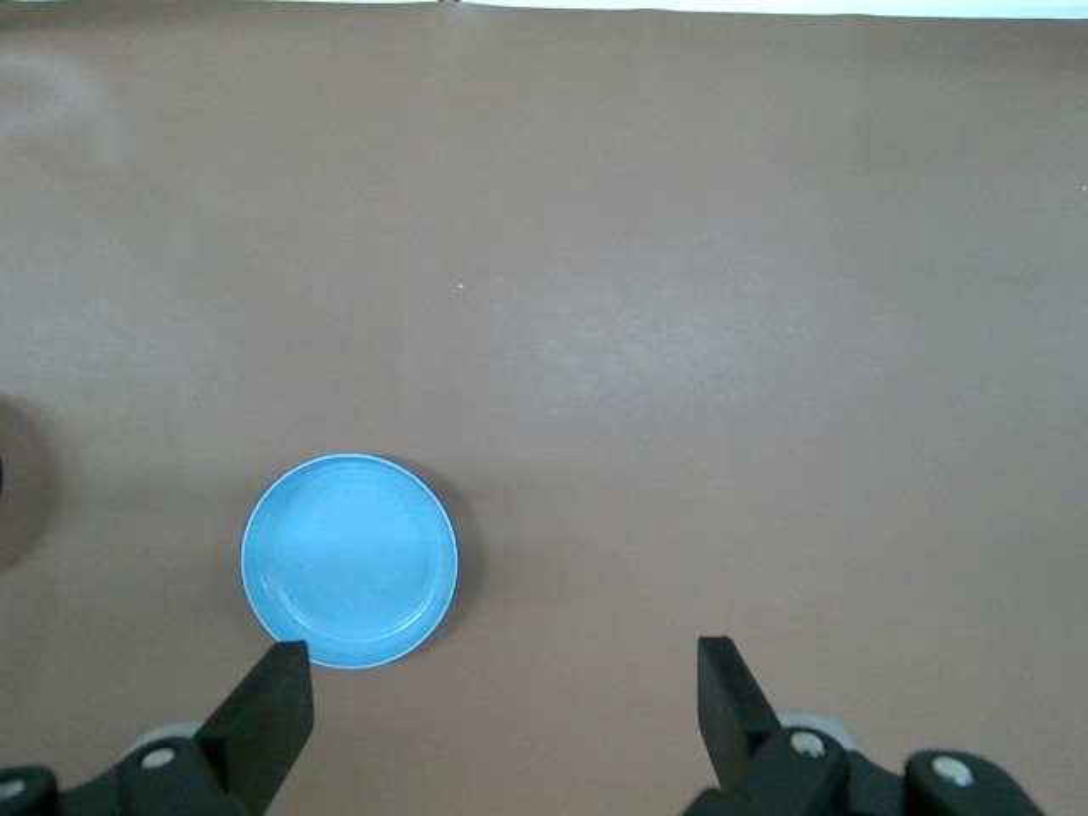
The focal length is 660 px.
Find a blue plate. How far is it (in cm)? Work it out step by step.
Position in the image: (349, 544)
Edge pixels: (242, 561), (456, 561)
Apparent size = 456 − 242 = 214 px
Real size ≈ 19.5 cm
Distance = focal length × real size ÷ apparent size = 660 × 19.5 ÷ 214 = 60.1 cm
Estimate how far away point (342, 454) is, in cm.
59.6
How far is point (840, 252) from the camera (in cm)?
61.8
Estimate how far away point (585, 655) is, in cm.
62.3
